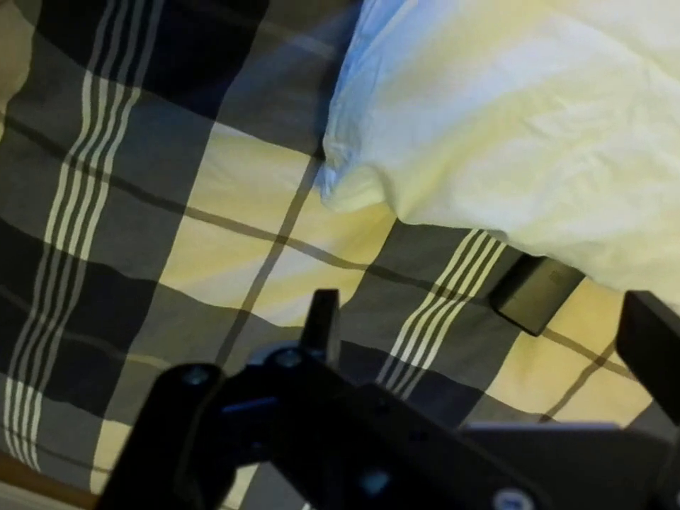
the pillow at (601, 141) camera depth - 30 cm
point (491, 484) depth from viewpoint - 7 cm
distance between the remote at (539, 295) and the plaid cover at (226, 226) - 27 cm
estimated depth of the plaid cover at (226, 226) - 42 cm
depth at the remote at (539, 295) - 43 cm
